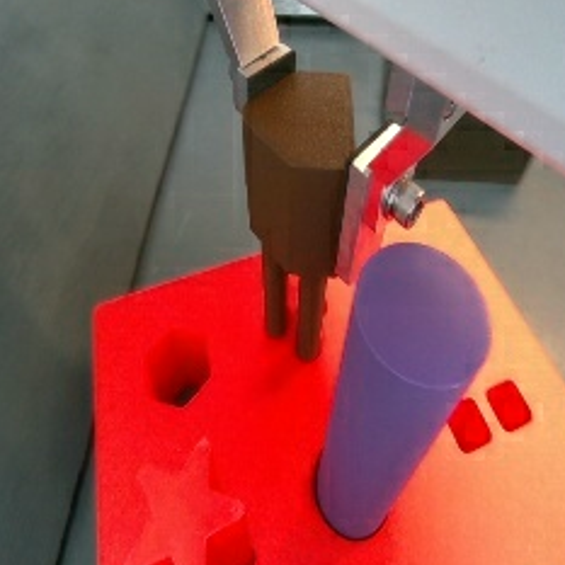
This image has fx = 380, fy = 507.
Which is at a greater distance from the camera, pixel (158, 66) or pixel (23, 141)? -> Pixel (158, 66) is the more distant one.
Hey, which is nearer the camera, pixel (374, 166) or pixel (146, 204)? -> pixel (374, 166)
Estimate the distance that separates pixel (403, 369) and pixel (23, 141). (in cm) No need to be exact. -> Straight line: 26cm.
From the camera, how far is pixel (425, 335)? (in cm) No need to be exact. -> Close to 9cm.
Please report the distance between the lens and pixel (403, 369). (in cm) No need to be exact. -> Pixel (403, 369) sits about 8cm away.
For this image, determine the depth of pixel (461, 207). (in cm) No need to be exact. -> The depth is 33cm.
